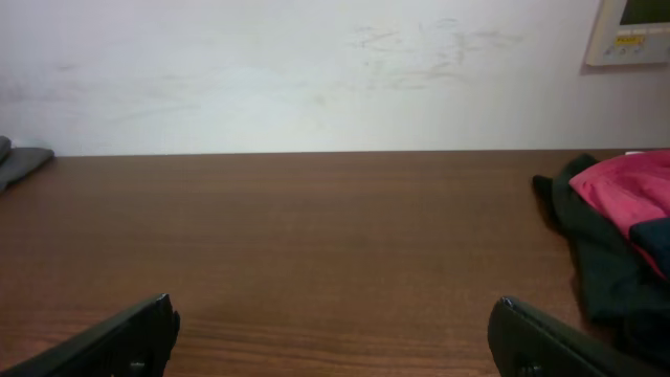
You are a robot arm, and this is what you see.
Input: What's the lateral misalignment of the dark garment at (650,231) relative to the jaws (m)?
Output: Right by 0.300 m.
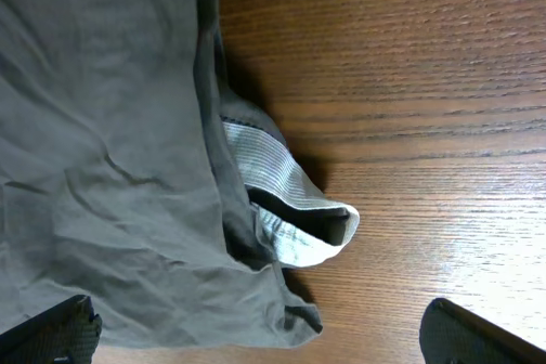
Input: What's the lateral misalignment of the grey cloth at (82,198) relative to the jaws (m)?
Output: Left by 0.110 m.
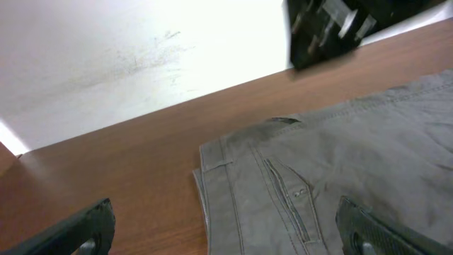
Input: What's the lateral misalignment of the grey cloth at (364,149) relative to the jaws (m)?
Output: Right by 0.193 m.
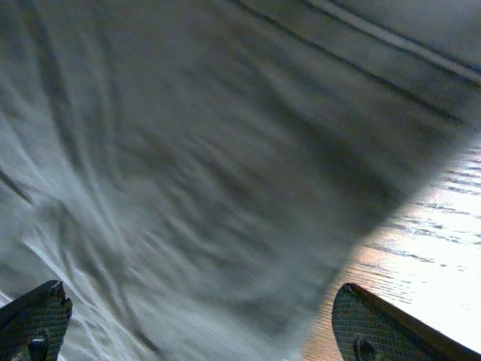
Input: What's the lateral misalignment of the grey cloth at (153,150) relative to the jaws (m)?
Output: Left by 0.021 m.
